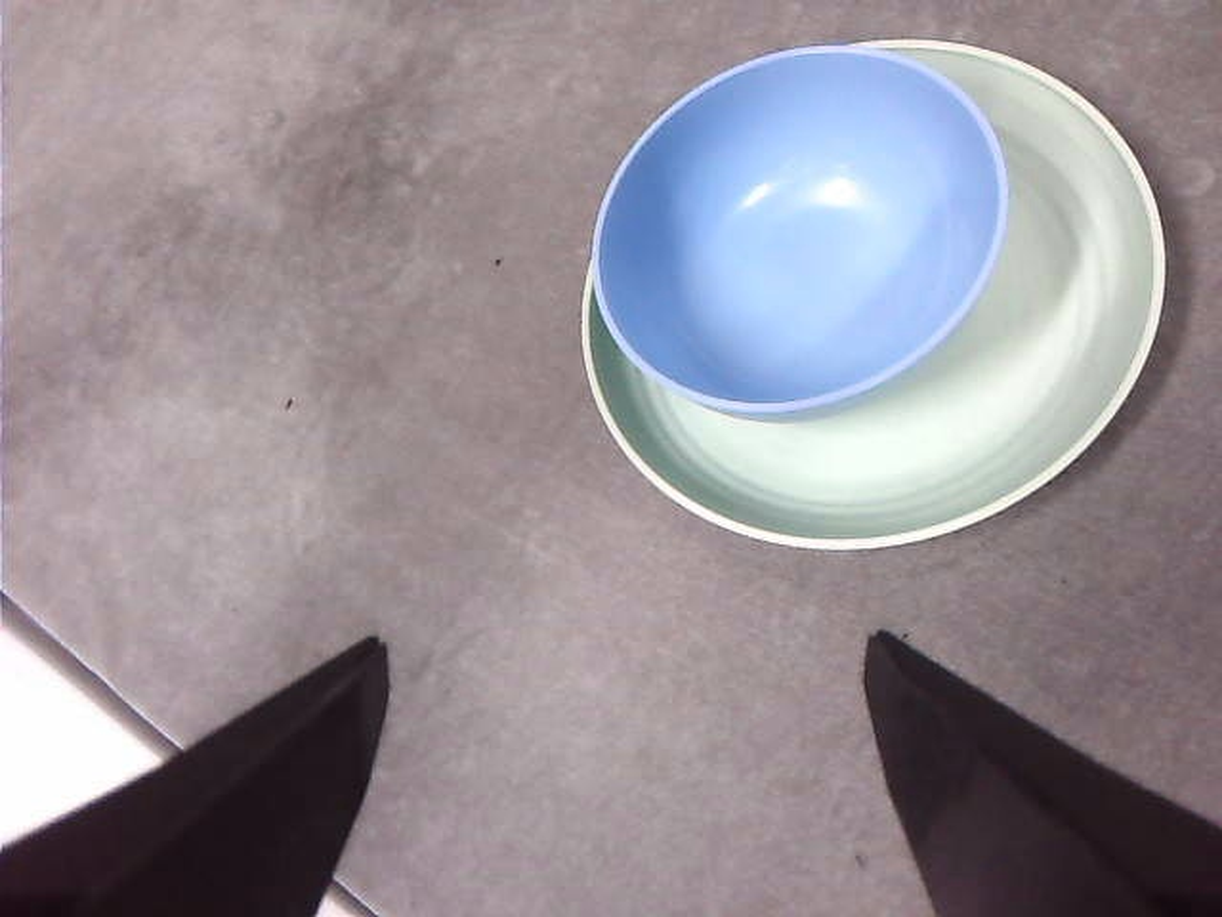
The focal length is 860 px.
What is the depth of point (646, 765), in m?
0.303
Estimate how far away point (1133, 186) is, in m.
0.285
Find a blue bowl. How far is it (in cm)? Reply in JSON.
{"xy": [799, 230], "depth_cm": 35.2}
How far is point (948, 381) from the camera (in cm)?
30.9
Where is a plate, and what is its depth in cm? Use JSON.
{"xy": [944, 447], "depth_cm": 30.1}
